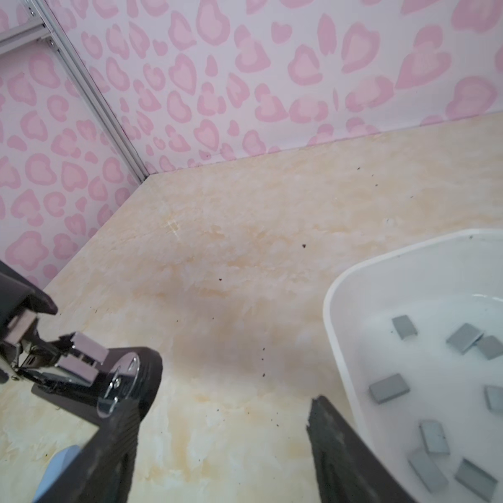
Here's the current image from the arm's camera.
- Suppose the white rounded plastic tub @ (x=329, y=305) gets nudged to the left in the picture; would it end up more centred?
= yes
- A gripper starting at the camera moves straight at a fixed speed. Which of the black desk stapler or the staples takes less time to reach?
= the black desk stapler
- To start with the leftmost of the two items in the image, which should the arm pick up, the black desk stapler or the staples?
= the black desk stapler
- If the robot visits the black desk stapler first and then the staples, which way does it travel between them, left or right?
= right
- Would shoving the white rounded plastic tub @ (x=329, y=305) rightward bring it closer to the middle of the picture?
= no
- Suppose the black desk stapler and the staples were aligned directly in front of the lens, one behind the other. Which would hide the other, the black desk stapler or the staples?
= the black desk stapler
